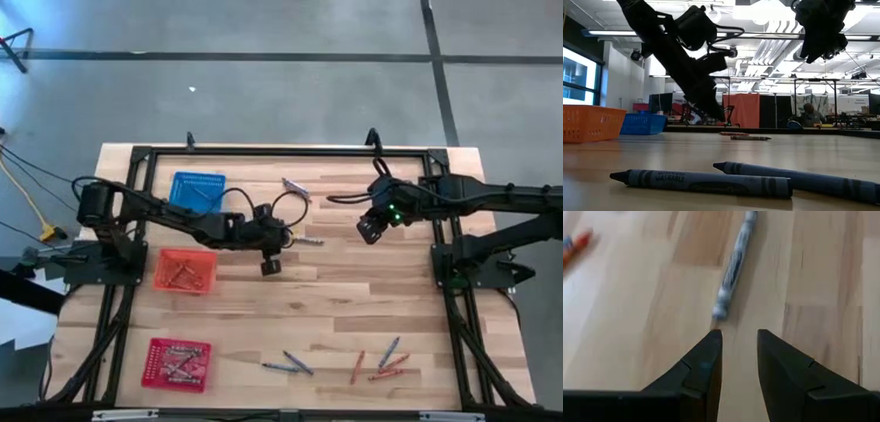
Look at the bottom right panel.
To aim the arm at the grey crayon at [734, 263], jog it 0.001 metres left and 0.020 metres up.
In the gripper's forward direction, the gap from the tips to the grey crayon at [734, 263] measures 0.069 metres.
